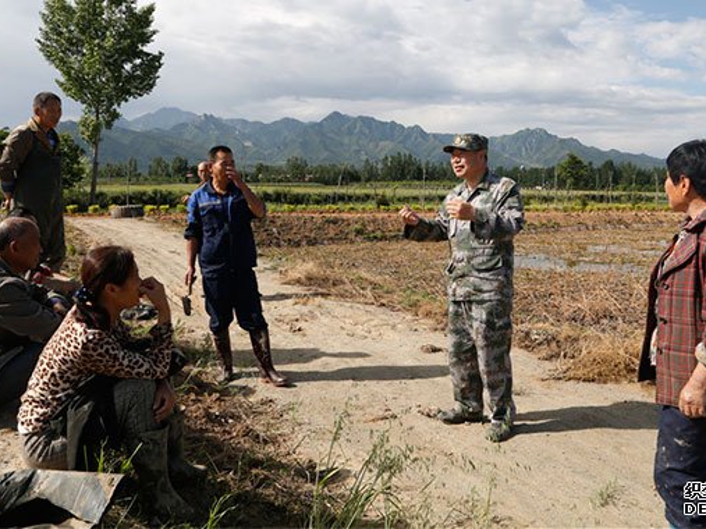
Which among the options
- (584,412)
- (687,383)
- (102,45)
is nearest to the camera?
(687,383)

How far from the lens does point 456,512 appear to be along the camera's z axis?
3100 millimetres

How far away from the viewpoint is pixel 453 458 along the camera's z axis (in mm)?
3689

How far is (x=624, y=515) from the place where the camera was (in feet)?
10.1

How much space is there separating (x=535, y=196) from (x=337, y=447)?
47467 mm

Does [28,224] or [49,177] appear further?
[49,177]

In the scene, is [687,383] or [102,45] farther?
[102,45]

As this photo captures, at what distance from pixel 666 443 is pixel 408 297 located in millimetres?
6414

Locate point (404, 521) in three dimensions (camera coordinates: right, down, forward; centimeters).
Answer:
(25, 125, 298)

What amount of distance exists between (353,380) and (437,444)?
55.1 inches

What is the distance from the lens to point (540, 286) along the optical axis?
34.1 ft

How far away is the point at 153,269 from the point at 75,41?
20.2 metres

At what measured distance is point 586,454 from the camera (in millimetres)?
3791

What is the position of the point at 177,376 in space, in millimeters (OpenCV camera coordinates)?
(-1341, 859, 4769)

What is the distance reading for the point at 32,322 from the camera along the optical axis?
3.34 m

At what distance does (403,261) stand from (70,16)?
20481 mm

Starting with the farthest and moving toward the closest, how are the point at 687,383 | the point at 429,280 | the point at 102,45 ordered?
the point at 102,45 → the point at 429,280 → the point at 687,383

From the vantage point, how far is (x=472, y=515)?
306 cm

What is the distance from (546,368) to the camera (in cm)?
562

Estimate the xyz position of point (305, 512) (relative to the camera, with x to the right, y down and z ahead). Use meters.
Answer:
(-0.23, 1.21, 3.01)

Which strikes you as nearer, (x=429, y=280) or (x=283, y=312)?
(x=283, y=312)

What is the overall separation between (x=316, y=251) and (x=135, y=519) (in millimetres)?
13401

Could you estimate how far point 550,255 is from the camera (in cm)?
1654
